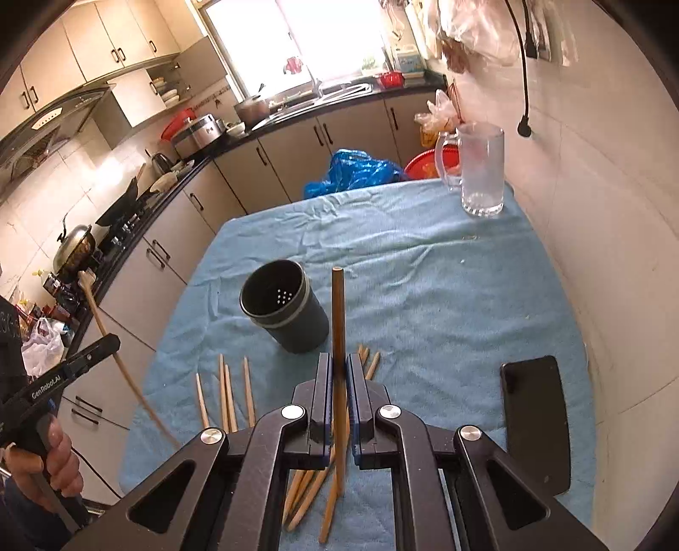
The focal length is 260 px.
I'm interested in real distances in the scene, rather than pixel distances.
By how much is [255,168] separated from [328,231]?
49.20 inches

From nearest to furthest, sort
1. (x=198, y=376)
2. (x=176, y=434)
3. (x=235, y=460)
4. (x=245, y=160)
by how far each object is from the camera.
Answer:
(x=235, y=460) < (x=176, y=434) < (x=198, y=376) < (x=245, y=160)

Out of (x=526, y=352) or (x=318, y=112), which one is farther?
(x=318, y=112)

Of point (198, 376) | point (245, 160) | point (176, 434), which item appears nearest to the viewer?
point (176, 434)

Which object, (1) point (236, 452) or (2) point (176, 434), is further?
(2) point (176, 434)

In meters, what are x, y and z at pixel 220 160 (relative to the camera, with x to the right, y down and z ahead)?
(-0.731, -0.839, 1.389)

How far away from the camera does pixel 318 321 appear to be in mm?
317

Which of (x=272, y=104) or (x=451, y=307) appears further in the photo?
(x=272, y=104)

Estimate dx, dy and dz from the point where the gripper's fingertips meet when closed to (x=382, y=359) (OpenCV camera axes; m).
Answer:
(0.055, 0.043, 0.168)

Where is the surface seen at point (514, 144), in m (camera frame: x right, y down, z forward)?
(0.493, -0.407, 0.501)

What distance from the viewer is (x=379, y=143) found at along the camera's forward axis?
123.0 centimetres

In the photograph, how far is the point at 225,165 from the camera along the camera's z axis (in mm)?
1416

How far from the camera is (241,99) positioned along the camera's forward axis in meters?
1.493

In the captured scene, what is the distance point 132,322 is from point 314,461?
1.155m

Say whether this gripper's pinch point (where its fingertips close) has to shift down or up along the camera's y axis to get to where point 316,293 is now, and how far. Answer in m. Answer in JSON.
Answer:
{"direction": "up", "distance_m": 0.035}

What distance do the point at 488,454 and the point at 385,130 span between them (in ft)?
4.751

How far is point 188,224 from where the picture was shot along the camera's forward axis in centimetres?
121.1

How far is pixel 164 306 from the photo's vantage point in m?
1.032

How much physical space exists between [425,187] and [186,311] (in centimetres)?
55.6

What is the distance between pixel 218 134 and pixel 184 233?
0.738 meters

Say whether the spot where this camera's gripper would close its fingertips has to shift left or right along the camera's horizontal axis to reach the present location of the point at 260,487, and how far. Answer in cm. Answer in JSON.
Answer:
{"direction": "left", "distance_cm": 1.9}

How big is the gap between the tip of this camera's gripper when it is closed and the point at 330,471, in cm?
18.4

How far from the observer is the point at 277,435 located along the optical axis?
0.067 m

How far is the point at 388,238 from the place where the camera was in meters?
0.417

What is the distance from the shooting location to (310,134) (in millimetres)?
1237

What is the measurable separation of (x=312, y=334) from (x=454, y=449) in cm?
26.2

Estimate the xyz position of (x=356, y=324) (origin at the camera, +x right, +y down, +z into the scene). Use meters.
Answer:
(0.028, 0.042, 0.339)
